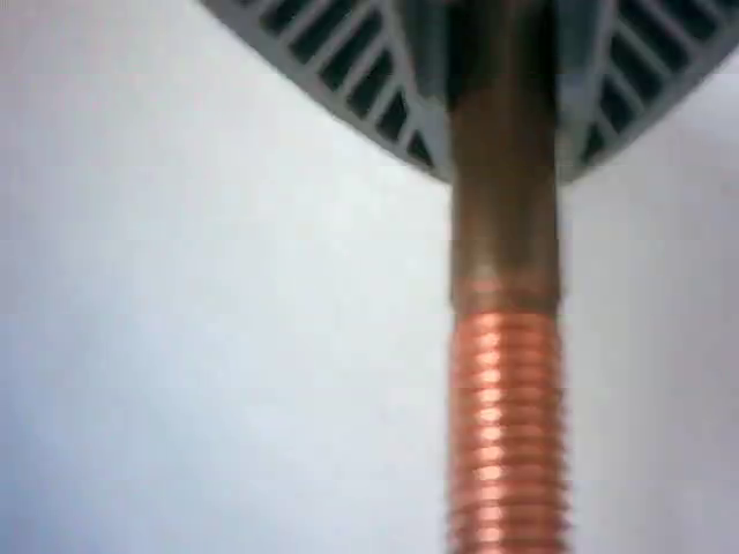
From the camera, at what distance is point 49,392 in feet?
0.511

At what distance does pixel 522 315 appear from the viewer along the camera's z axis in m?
0.072

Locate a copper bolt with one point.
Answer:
(505, 382)
